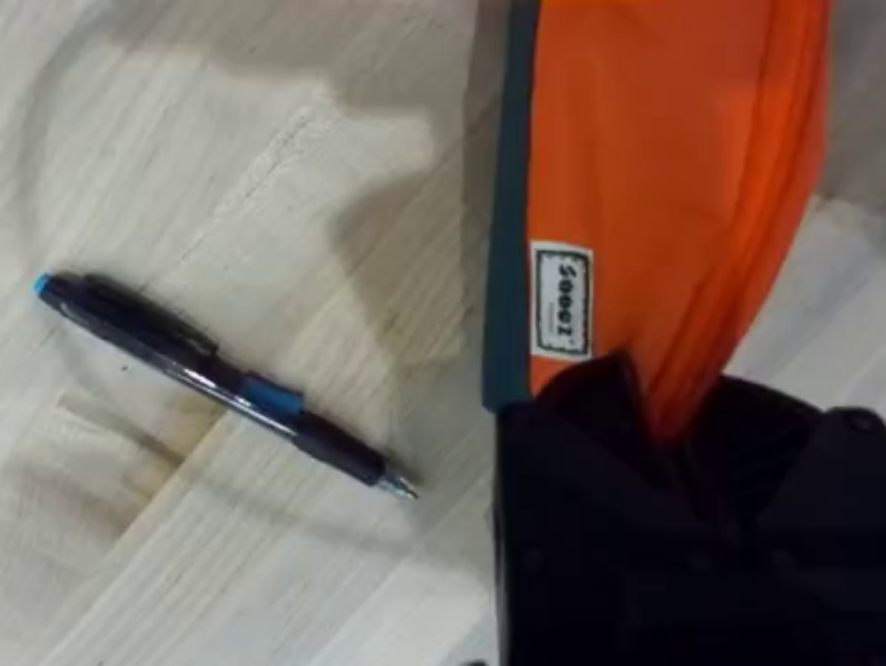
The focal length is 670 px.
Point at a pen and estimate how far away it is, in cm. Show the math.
Pixel: (128, 321)
Edge pixels: (44, 274), (403, 475)
Size in pixels = √((403 - 44)² + (475 - 274)²) = 411 px
Real size ≈ 13.9 cm
Distance from the camera = focal length · real size / size in pixels = 670 · 13.9 / 411 = 22.7 cm
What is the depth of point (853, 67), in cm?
24.8
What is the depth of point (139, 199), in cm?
21.8
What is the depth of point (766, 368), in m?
0.276
